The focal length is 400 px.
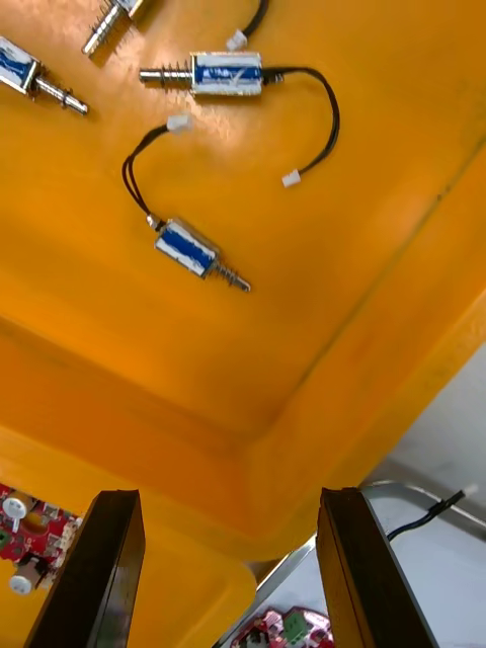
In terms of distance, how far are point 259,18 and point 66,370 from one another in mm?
194

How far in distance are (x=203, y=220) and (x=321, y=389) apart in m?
0.108

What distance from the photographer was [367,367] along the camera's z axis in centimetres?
18.7

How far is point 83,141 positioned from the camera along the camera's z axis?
18.7 centimetres

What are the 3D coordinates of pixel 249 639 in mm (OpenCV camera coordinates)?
(12, 244, 295)

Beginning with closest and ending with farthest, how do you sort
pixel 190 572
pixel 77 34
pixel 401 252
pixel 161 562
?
pixel 77 34 < pixel 401 252 < pixel 190 572 < pixel 161 562

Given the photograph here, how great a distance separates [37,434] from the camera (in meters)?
0.172

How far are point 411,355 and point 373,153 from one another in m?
0.098

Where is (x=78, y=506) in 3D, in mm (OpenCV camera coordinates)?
(-71, 88, 181)

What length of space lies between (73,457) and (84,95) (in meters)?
0.162

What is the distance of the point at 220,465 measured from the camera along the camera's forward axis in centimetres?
21.9

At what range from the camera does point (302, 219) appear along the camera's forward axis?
20.0 centimetres

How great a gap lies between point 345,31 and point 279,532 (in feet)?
0.750

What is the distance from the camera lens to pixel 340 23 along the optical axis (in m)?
0.171

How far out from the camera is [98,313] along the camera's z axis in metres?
0.217

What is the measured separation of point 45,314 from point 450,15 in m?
0.240

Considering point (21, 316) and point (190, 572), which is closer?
point (21, 316)

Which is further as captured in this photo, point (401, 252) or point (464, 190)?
point (401, 252)

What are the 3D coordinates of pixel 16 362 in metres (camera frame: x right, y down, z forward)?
(-0.110, 0.025, 0.201)

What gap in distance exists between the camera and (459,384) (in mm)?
236

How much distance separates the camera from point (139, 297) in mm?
214

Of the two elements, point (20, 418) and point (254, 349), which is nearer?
point (20, 418)

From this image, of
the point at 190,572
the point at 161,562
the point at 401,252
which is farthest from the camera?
the point at 161,562
